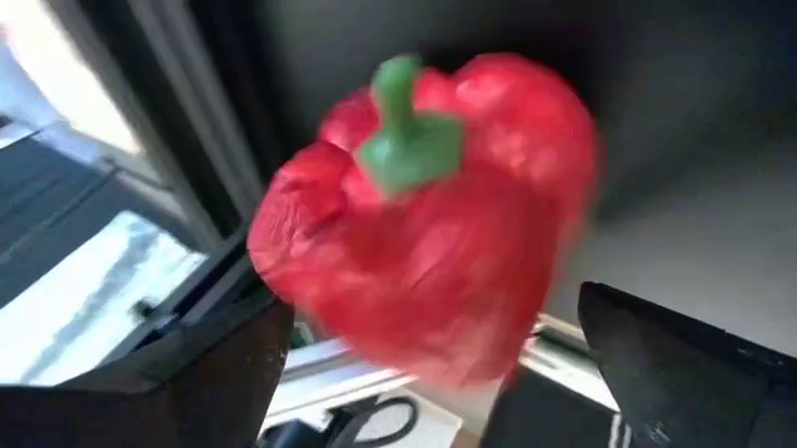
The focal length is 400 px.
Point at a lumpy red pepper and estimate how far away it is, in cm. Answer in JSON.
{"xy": [435, 237], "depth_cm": 7.4}
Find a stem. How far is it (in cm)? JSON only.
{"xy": [405, 131], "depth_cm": 7.3}
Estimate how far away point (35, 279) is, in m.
2.35
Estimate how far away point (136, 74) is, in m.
0.15
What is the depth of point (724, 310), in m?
0.12
